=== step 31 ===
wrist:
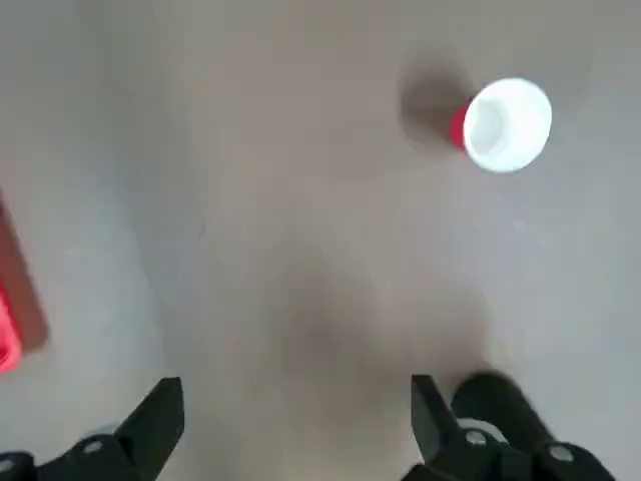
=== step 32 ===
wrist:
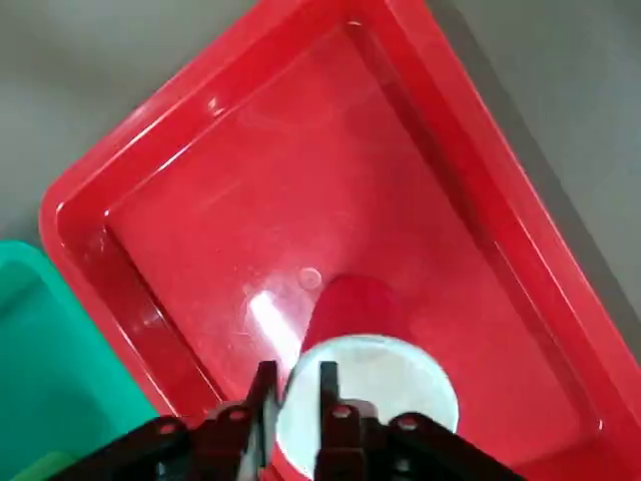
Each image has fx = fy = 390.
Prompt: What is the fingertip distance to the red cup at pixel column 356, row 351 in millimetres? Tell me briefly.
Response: 27 mm.

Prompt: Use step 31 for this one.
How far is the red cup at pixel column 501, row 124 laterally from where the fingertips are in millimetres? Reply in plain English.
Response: For the red cup at pixel column 501, row 124: 196 mm right.

